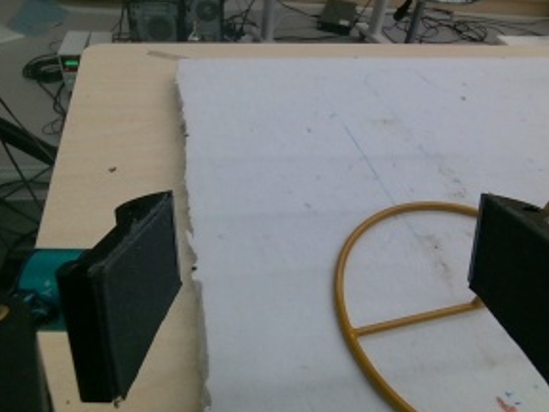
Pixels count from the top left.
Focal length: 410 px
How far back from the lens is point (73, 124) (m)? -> Around 0.357 metres
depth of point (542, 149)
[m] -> Around 0.354 metres
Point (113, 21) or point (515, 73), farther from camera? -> Point (113, 21)
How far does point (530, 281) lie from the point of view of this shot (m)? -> Around 0.082 metres
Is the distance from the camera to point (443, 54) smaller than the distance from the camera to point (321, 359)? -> No
